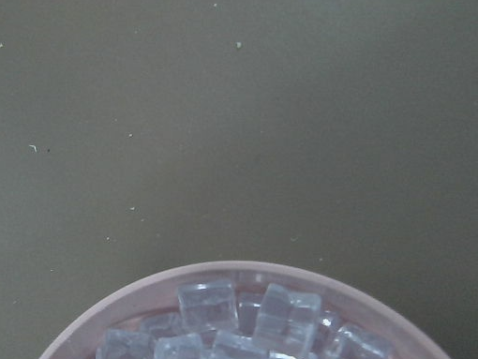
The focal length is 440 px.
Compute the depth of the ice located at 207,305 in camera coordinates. Approximately 18.8 centimeters
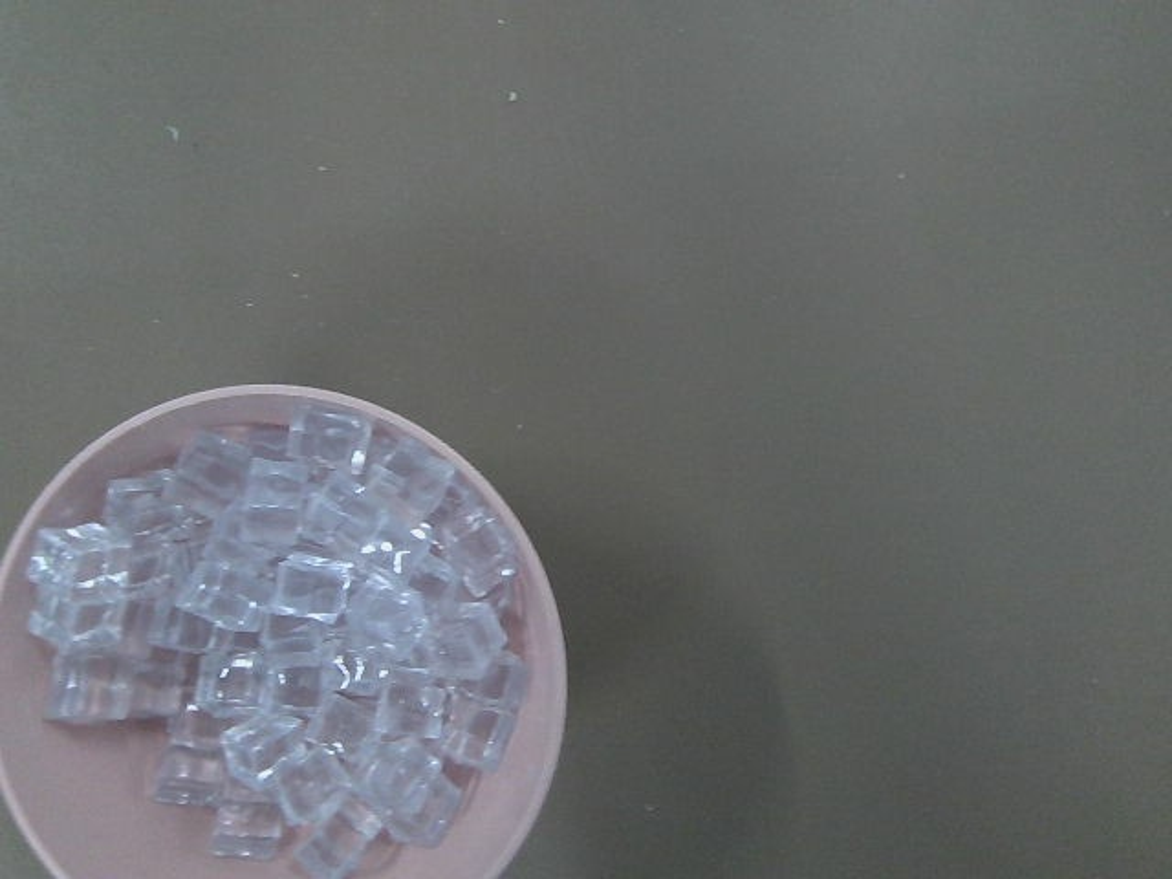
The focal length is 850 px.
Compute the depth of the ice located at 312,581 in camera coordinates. Approximately 31.8 centimeters
